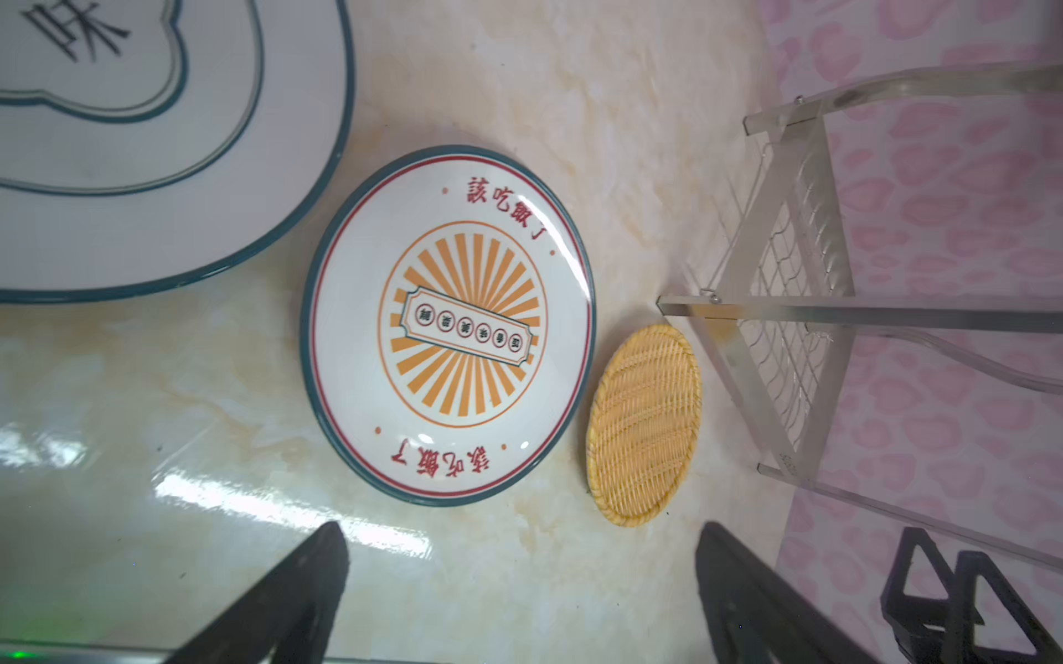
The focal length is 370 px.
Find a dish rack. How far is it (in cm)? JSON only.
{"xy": [780, 314], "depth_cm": 29.8}
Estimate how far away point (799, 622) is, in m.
0.062
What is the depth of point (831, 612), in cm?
64.2
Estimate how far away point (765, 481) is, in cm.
59.9
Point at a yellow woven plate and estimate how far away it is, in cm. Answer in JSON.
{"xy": [648, 397], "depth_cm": 36.6}
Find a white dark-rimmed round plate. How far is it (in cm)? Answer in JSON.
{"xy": [448, 342], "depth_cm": 23.6}
